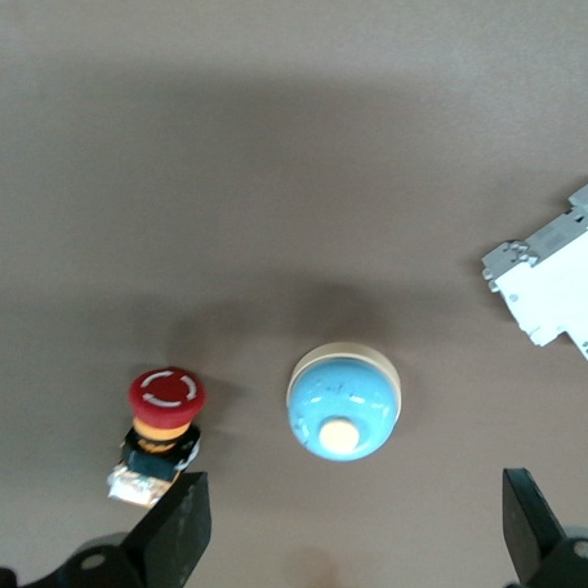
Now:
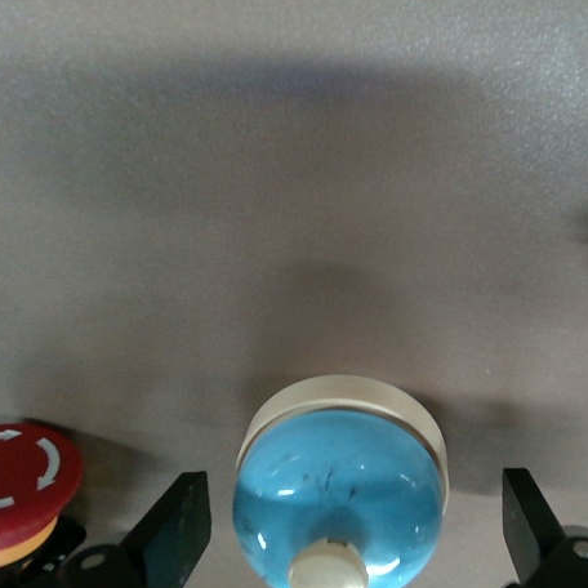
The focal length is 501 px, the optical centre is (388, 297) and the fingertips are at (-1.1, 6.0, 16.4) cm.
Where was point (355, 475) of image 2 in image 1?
[353, 388]
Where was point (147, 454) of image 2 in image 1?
[237, 387]
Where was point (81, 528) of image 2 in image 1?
[198, 429]
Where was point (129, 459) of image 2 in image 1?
[226, 390]
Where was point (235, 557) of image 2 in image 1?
[281, 446]
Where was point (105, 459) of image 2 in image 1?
[213, 390]
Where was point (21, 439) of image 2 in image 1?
[174, 375]
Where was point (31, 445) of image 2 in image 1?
[179, 379]
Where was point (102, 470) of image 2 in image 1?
[211, 396]
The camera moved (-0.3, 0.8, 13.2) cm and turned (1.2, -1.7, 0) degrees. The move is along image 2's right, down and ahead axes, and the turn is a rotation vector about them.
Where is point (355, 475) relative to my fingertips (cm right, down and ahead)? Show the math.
Match in image 1: (353, 388)
Lens distortion: small
Without the rotation = (353, 388) rotated by (-1.2, 1.7, 0) degrees = (368, 399)
Disparity in y = 399 − 475 = -76 px
Pixels from centre = 399 − 297 = 102 px
Depth = (focal length × move down − pixels from centre × move ahead) / disparity = (501 × 0.8 − 102 × 13.2) / (-76) = (400.8 − 1346.4) / (-76) = -945.6 / (-76) = 12.4 cm
Right of the camera = (x − centre x) × depth / focal length = (355 − 388) × 12.4 / 501 = -0.8 cm
Down from the camera = (y − centre y) × depth / focal length = (475 − 297) × 12.4 / 501 = 4.4 cm
Offset = (right, down, depth) − fingertips = (-0.8, 4.4, 12.4) − (-1.1, 6.0, 16.4) = (0.3, -1.6, -4.0) cm
Between the fingers? no
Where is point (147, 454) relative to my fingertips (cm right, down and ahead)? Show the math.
Match in image 1: (237, 387)
Lens distortion: small
Without the rotation = (237, 387) rotated by (-1.2, 1.7, 0) degrees = (253, 397)
Disparity in x = 253 − 147 = 106 px
Pixels from centre = 253 − 388 = -135 px
Depth = (focal length × move right − pixels from centre × move ahead) / disparity = (501 × (-0.3) − (-135) × 13.2) / 106 = (-150.3 − (-1782)) / 106 = 1631.7 / 106 = 15.4 cm
Right of the camera = (x − centre x) × depth / focal length = (147 − 388) × 15.4 / 501 = -7.4 cm
Down from the camera = (y − centre y) × depth / focal length = (454 − 297) × 15.4 / 501 = 4.8 cm
Offset = (right, down, depth) − fingertips = (-7.4, 4.8, 15.4) − (-1.1, 6.0, 16.4) = (-6.3, -1.2, -1.0) cm
Between the fingers? no
